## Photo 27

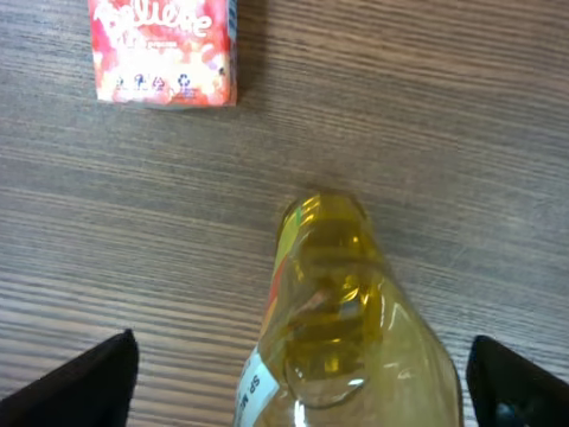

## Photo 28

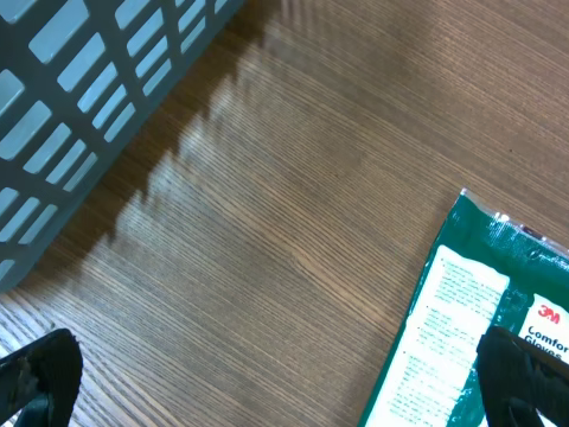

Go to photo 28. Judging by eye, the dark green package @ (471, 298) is 0.261 m from the camera.
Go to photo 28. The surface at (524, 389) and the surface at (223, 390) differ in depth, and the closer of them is the surface at (524, 389).
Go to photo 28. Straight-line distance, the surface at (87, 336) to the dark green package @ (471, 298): 0.257 m.
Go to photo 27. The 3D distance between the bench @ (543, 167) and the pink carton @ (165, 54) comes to 0.176 m.
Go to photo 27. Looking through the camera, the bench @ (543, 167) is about 0.177 m away.
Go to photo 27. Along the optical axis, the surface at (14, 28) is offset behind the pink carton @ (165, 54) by 0.028 m.
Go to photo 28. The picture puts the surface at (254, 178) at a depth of 0.282 m.
